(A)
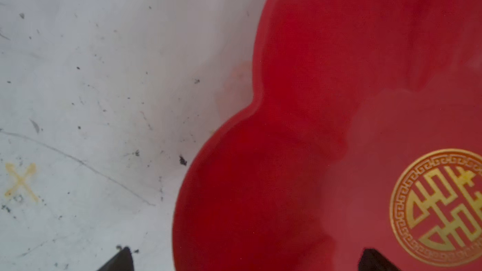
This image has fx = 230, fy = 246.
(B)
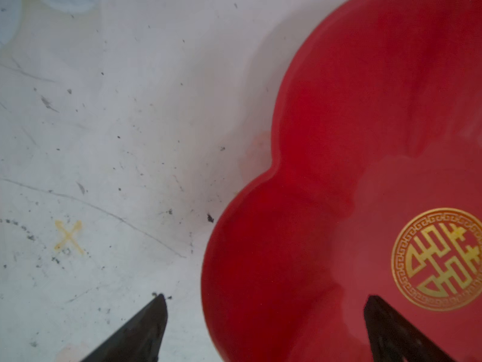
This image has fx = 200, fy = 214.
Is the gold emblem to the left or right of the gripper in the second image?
Right.
